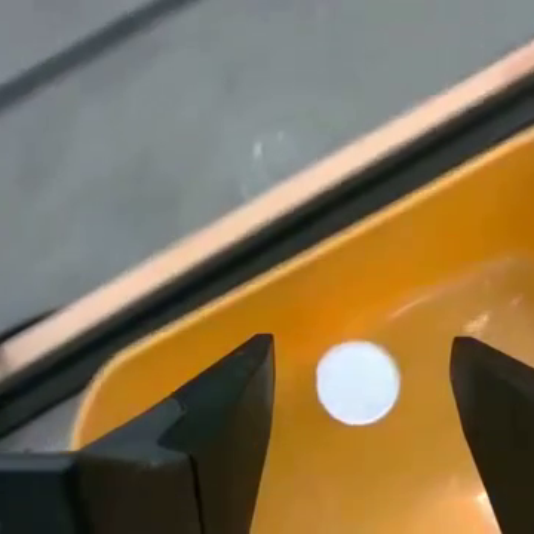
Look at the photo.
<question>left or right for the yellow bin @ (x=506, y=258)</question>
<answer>Pretty sure it's right.</answer>
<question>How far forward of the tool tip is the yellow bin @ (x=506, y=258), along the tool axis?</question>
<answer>4.4 inches from the fingertips.</answer>
